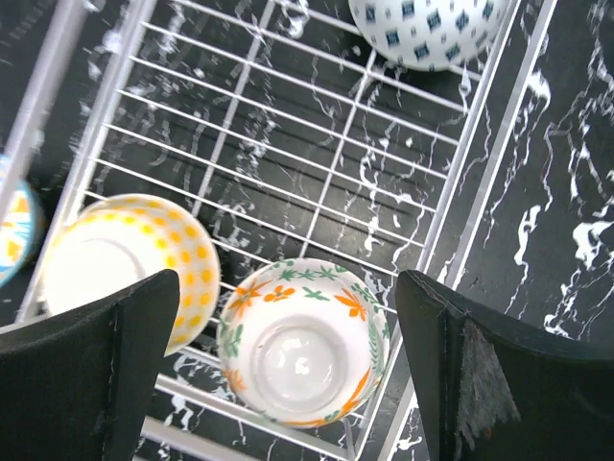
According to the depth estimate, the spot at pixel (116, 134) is 32 cm from the camera.
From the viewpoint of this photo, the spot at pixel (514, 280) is 32 cm away.
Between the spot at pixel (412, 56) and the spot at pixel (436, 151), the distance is 9 cm.
